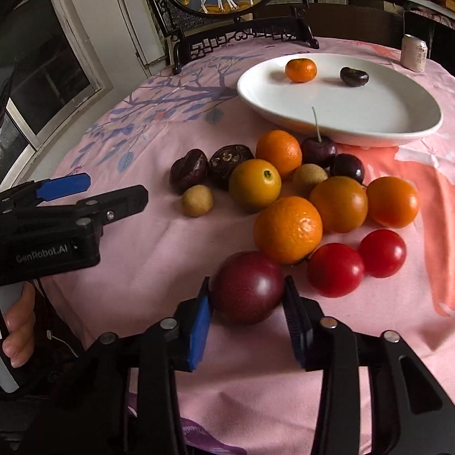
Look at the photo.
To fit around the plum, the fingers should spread 0.034 metres.
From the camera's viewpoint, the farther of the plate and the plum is the plate.
